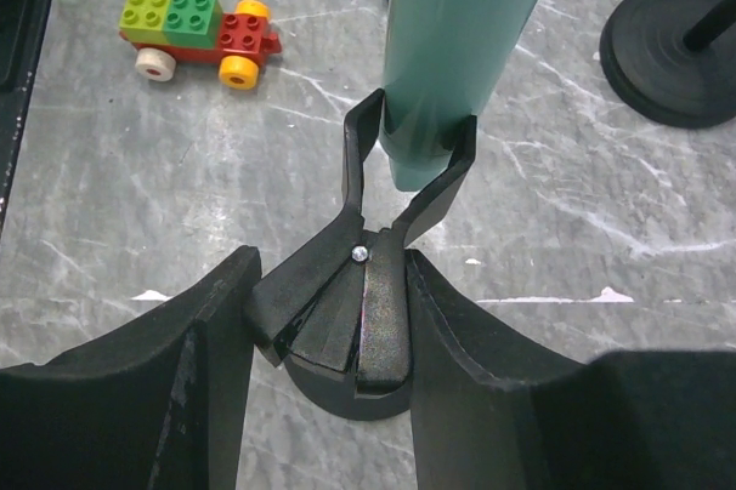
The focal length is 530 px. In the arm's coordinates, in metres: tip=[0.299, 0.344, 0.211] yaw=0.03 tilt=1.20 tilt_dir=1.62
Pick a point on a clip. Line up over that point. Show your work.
Clip: pixel (310, 294)
Where the gripper would land: (330, 262)
Gap right in the picture: about -0.002 m
Gap up in the picture: about -0.012 m
Picture right, in the arm's axes = (cos(yaw), sin(yaw)) = (cos(0.03), sin(0.03)) = (1.000, 0.030)
Picture up, in the arm's axes = (-sin(yaw), cos(yaw)) = (-0.030, 1.000)
Move = gap right * picture right + gap up * picture up = -0.002 * (1.000, 0.030) + (-0.012) * (-0.030, 1.000) = (-0.002, -0.012) m
Goal = tip + move = (0.299, 0.344) + (-0.002, -0.012) = (0.297, 0.332) m
Length of the move = sqrt((-0.002)^2 + (-0.012)^2) = 0.012 m
Lined up already (within 0.02 m)? 0.012 < 0.02, so yes
